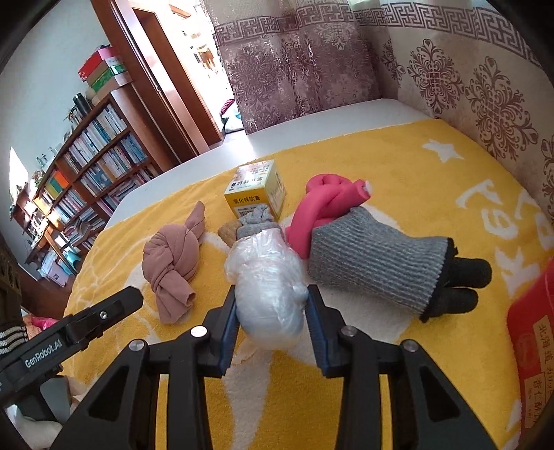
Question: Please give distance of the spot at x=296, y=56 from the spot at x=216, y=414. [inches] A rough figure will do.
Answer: ~24in

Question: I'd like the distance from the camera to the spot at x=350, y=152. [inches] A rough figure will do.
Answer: 10in.

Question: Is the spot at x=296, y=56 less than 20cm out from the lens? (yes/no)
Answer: no

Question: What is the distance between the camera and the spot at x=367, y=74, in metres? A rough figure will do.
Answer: About 0.33m.

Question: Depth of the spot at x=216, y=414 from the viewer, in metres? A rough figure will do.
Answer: The depth is 0.11m.

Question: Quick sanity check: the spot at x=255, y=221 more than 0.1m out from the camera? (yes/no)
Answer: yes

